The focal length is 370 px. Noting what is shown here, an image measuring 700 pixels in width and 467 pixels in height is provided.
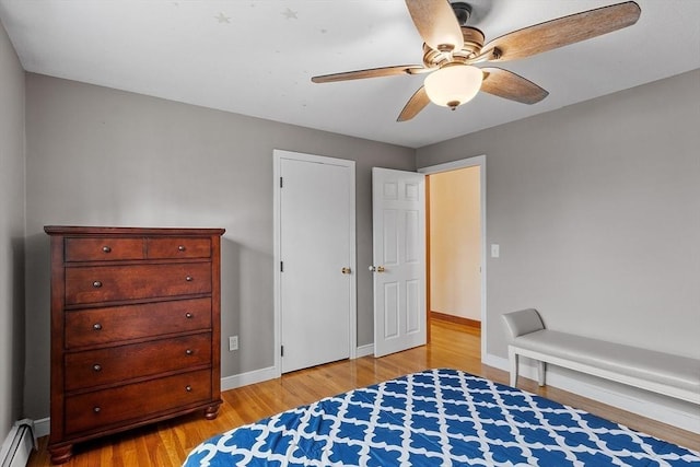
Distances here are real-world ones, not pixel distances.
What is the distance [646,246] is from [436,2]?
2.46 meters

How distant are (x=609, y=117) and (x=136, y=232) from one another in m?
3.50

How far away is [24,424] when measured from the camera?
2.21 meters

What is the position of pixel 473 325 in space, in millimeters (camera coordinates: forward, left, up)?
(5293, -1756, -1311)

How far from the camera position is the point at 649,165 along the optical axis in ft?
8.73

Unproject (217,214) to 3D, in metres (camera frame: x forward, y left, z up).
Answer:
(3.11, 1.11, 0.16)

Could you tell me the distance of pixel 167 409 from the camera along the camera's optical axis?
2.43 metres

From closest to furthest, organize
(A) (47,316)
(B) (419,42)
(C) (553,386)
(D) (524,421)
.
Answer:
1. (D) (524,421)
2. (B) (419,42)
3. (A) (47,316)
4. (C) (553,386)

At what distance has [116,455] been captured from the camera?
2.19 meters

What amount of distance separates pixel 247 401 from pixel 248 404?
5cm

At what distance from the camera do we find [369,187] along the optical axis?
13.4ft

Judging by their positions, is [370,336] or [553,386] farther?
[370,336]

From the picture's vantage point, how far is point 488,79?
1881 millimetres

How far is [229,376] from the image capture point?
3.15 meters

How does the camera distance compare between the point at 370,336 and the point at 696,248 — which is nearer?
the point at 696,248

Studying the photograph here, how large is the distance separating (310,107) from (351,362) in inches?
98.3

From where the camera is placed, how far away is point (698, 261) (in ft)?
7.99

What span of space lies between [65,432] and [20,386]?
48cm

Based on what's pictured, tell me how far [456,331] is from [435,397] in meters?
3.48

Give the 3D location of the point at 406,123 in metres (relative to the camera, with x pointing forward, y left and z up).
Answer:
(3.49, -0.53, 1.04)

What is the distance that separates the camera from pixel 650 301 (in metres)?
2.64

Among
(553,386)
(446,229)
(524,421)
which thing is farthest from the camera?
(446,229)
